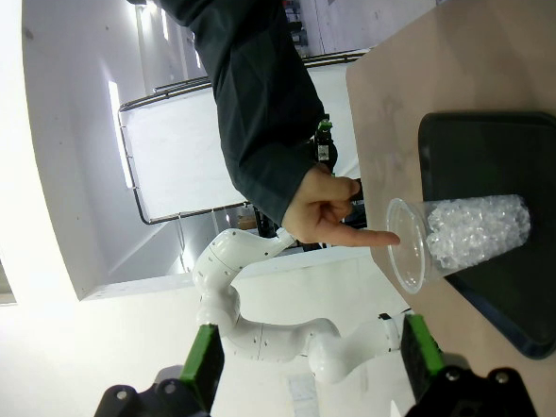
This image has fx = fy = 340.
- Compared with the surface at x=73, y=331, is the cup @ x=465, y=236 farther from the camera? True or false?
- False
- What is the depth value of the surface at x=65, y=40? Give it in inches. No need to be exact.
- 89 in
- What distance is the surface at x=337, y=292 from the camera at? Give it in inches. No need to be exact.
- 77 in
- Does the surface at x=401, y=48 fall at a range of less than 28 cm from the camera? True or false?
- False
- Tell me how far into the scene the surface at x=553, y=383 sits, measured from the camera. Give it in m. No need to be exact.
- 0.24 m
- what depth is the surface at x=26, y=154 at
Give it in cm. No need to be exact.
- 188 cm
